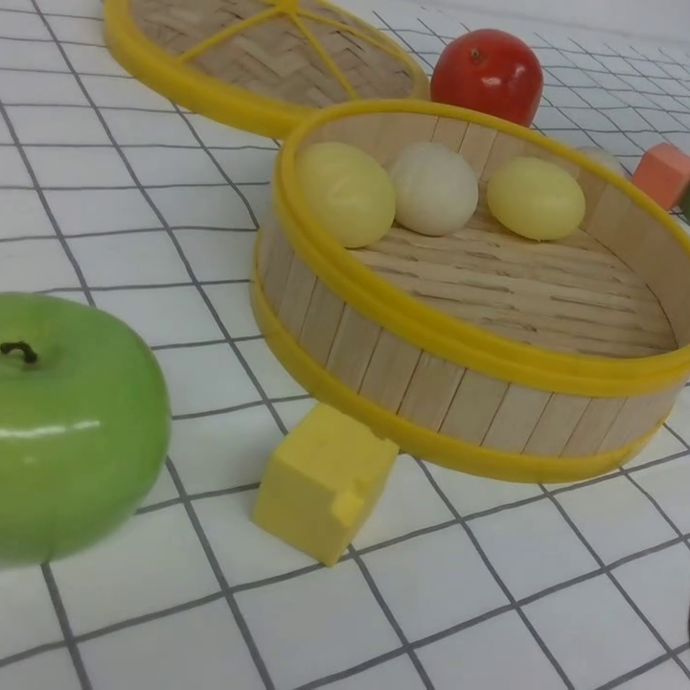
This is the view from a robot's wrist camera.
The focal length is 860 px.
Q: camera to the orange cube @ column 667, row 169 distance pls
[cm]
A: ~61.6cm
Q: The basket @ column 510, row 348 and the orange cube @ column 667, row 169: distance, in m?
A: ~0.352m
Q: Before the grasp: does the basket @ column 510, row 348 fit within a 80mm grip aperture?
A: No
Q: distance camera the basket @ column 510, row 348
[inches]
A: ~12.5in
